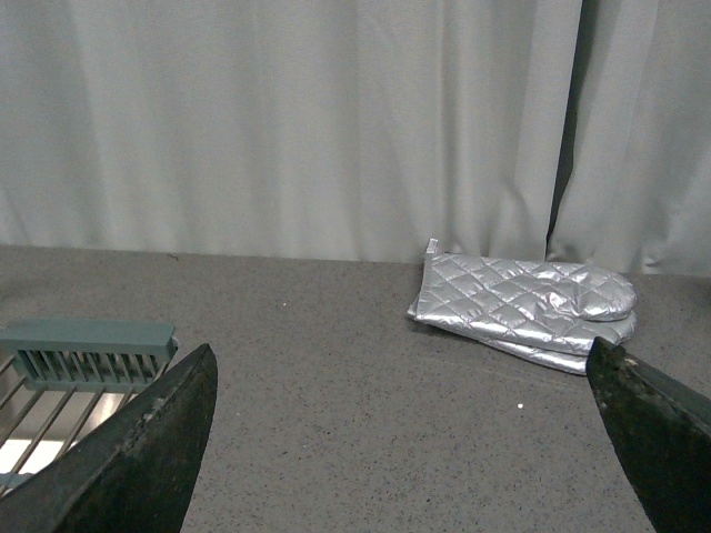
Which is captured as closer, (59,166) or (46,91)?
(46,91)

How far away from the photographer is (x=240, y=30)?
50.7 centimetres

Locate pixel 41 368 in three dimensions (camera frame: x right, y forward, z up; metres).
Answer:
(-0.347, 0.485, -0.105)

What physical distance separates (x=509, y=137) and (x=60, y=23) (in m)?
0.55

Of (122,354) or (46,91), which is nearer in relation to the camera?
(122,354)

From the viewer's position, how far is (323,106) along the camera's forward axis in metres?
0.55

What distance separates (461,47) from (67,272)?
0.59 metres

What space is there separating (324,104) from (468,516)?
0.46m

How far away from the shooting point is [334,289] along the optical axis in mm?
595

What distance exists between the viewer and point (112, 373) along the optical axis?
0.49 m

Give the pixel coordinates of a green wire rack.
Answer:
(66,372)

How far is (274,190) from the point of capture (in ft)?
1.99

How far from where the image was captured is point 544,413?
432 mm

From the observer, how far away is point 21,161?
1.987ft

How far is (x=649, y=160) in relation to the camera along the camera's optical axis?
0.58 m

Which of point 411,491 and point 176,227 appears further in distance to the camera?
point 176,227

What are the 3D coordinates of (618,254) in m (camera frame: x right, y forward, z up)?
(0.389, 0.651, 0.027)

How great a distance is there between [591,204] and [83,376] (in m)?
0.66
